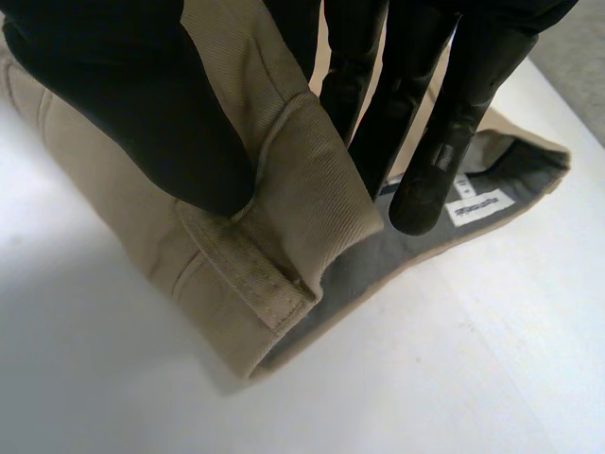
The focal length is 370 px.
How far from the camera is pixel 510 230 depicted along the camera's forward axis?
27.9 cm

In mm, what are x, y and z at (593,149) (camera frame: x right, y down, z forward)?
(426, -107, 534)

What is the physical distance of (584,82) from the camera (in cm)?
56.7

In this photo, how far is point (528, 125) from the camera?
0.44 m

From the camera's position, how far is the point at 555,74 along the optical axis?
23.21 inches

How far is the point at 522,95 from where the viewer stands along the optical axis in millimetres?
491

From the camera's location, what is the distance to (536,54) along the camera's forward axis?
1.962 ft

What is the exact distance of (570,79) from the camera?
0.58m

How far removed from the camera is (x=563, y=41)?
571 mm

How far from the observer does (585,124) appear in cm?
57.8
